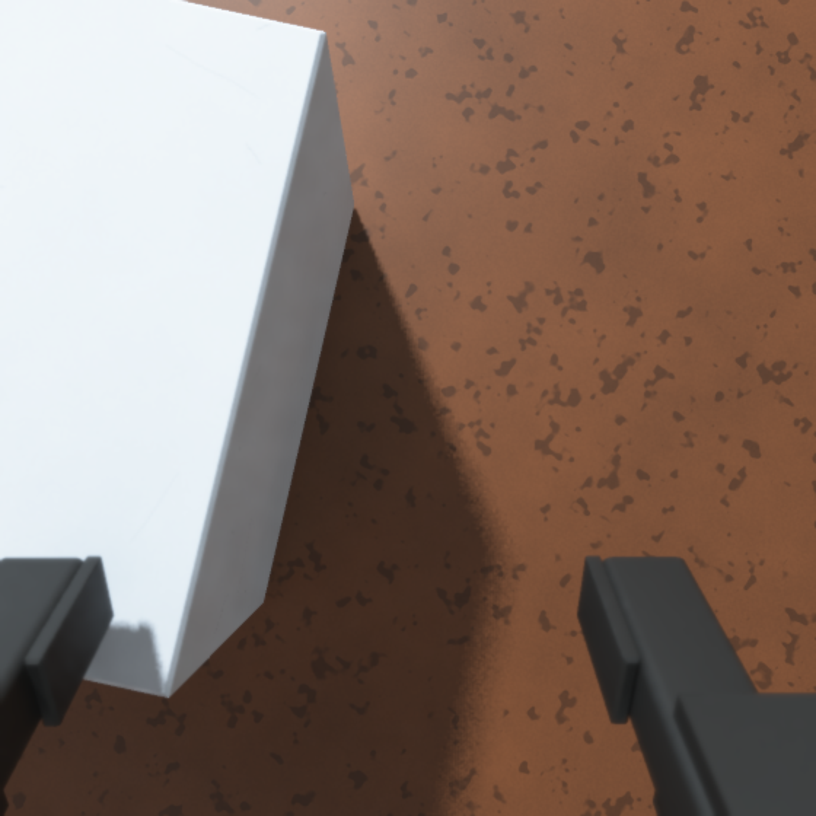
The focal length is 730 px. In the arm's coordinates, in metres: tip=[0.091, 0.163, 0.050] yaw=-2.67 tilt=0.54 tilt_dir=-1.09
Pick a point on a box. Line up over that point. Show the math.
Box: at (162, 305)
Where the gripper would land: (369, 532)
Error right in the picture ≈ -0.031 m
Error up in the picture ≈ 0.044 m
Picture right, in the arm's axes = (cos(yaw), sin(yaw)) = (cos(-2.67), sin(-2.67)) = (-0.891, -0.454)
Picture up, in the arm's axes = (-sin(yaw), cos(yaw)) = (0.454, -0.891)
Move = error right * picture right + error up * picture up = -0.031 * (-0.891, -0.454) + 0.044 * (0.454, -0.891) = (0.048, -0.025) m
Goal = tip + move = (0.091, 0.163) + (0.048, -0.025) = (0.139, 0.138) m
Distance to move = sqrt(0.048^2 + (-0.025)^2) = 0.054 m
Lined up before the move (within 0.02 m)? 0.054 >= 0.02, so no
